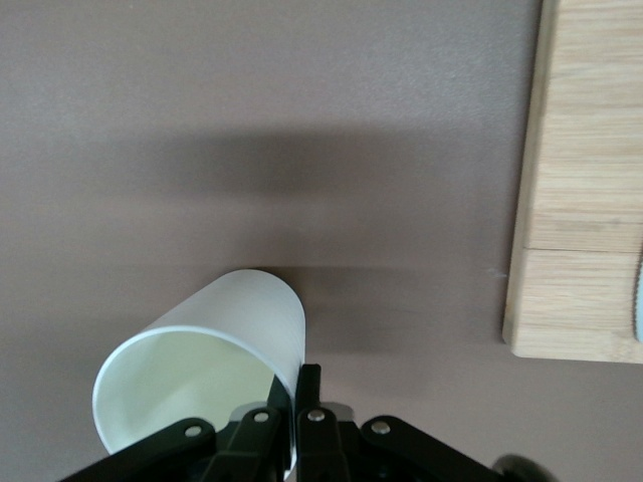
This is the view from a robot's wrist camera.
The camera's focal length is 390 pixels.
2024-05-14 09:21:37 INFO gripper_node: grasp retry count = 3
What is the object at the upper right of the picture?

It is a light-coloured wooden board or block, only partly in view.

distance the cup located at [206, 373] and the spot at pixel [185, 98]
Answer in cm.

13.2 centimeters

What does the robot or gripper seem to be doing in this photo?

It seems to be gripping or picking up a white cup.

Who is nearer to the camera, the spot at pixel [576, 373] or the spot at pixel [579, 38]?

the spot at pixel [579, 38]

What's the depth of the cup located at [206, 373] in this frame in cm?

19.1 centimeters

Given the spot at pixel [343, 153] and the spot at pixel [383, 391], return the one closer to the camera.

the spot at pixel [343, 153]

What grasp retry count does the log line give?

3 retries

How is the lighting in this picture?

The lighting is fairly dim and soft, with blurry shadows on the grey-brown surface.

